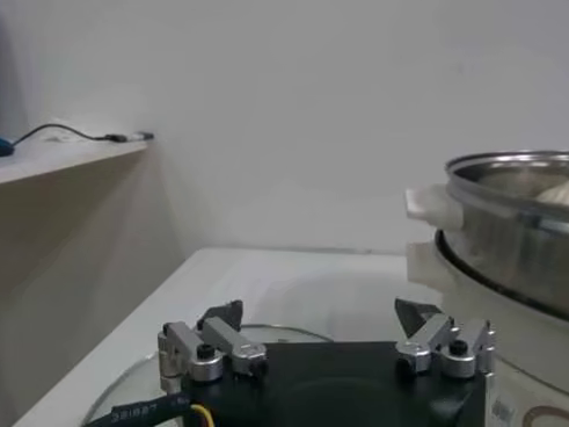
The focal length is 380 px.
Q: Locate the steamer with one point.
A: (552,251)
